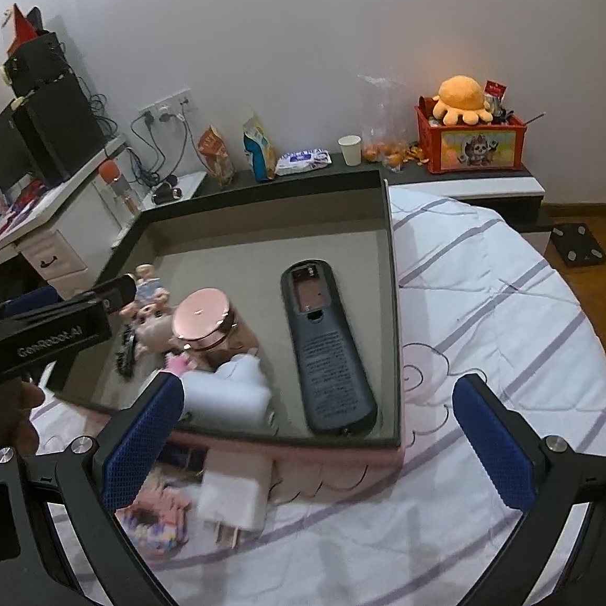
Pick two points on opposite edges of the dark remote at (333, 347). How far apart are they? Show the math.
Real span ≈ 4.2 cm
Opposite edges: (295, 355), (355, 343)
Span in pixels = √((355 - 295)² + (355 - 343)²) = 61 px
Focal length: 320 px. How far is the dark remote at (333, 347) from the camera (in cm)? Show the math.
Distance from the camera = focal length × real span / span in pixels = 320 × 4.2 / 61 = 22.0 cm
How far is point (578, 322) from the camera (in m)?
0.191
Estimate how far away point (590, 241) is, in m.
1.049
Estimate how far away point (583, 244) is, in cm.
104.7
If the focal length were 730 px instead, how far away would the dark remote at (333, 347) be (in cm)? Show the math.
Distance from the camera = focal length × real span / span in pixels = 730 × 4.2 / 61 = 50.3 cm
